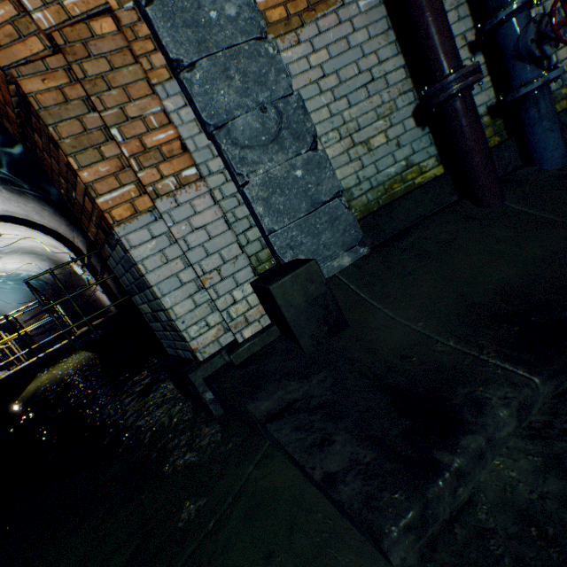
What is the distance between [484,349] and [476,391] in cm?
24

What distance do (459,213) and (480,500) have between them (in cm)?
194

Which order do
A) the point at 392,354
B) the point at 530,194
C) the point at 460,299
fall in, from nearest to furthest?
1. the point at 392,354
2. the point at 460,299
3. the point at 530,194

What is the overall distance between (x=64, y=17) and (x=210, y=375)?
7.44ft

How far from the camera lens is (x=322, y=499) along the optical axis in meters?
1.11

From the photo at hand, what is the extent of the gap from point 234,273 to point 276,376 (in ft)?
2.53

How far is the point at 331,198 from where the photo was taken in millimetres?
2098

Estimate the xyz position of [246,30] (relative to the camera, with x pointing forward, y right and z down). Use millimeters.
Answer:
(1823, -236, -1627)

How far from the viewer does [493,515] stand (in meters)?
0.82

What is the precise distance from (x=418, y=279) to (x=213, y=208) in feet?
4.74

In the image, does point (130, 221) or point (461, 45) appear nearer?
point (130, 221)

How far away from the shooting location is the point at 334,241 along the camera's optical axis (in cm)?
212

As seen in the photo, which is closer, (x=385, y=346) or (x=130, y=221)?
(x=385, y=346)

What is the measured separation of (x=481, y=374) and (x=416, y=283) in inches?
31.6

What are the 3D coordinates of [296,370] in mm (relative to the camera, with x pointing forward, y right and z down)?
(1604, 73, 494)

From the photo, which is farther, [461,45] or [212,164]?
[461,45]

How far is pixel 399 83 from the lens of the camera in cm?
225

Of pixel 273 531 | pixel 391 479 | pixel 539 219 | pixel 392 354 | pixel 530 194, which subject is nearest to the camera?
pixel 391 479

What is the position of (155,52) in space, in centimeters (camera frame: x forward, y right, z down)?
(186, -84, -151)

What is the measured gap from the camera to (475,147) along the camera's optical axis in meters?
2.00

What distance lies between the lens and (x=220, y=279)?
1.96 meters

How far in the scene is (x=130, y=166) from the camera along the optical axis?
1.85 metres

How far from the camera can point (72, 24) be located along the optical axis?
1.60 metres
